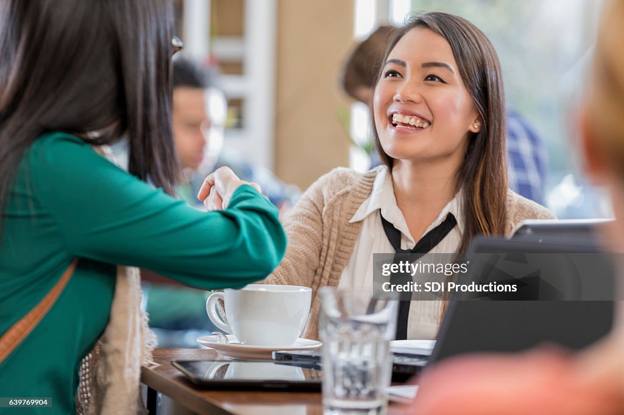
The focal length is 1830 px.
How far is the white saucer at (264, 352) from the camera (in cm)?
217.9
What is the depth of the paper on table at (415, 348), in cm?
219.2
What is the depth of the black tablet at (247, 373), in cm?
206.8
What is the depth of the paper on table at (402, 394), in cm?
200.6
